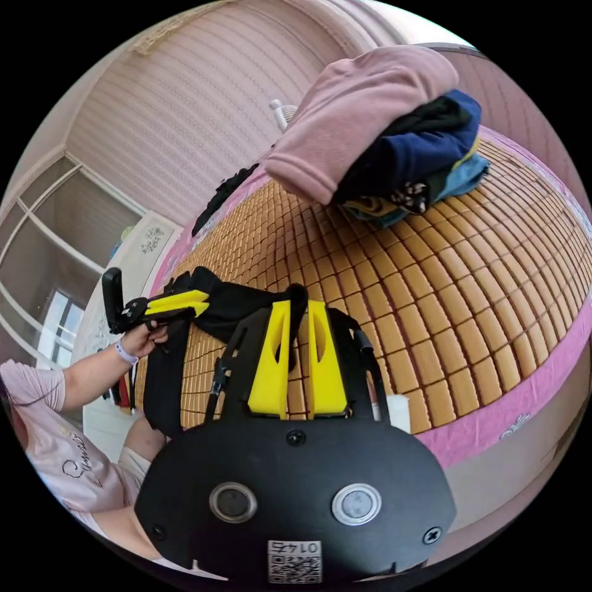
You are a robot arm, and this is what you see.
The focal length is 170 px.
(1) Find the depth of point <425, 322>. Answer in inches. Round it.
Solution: 6
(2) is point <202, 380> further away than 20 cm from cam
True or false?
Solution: True
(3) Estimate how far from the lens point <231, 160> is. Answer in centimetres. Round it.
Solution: 146
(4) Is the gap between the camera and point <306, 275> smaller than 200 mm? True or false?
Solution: False
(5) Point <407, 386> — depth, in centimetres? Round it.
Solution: 14
